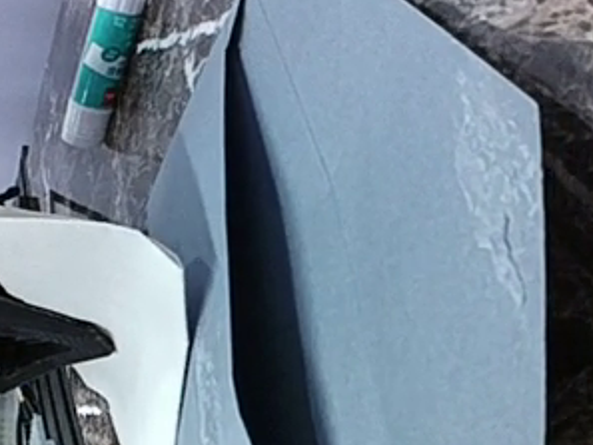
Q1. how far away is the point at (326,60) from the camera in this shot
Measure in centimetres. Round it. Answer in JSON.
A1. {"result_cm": 15}

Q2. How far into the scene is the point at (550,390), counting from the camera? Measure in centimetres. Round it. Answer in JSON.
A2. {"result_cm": 9}

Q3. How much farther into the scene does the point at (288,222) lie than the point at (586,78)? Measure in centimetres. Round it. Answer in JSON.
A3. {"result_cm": 7}

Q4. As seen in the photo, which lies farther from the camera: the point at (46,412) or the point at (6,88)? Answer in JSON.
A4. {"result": "point at (6,88)"}

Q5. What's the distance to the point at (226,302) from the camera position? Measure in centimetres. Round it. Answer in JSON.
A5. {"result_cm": 17}

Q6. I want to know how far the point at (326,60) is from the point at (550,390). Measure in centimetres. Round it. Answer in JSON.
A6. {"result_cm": 9}

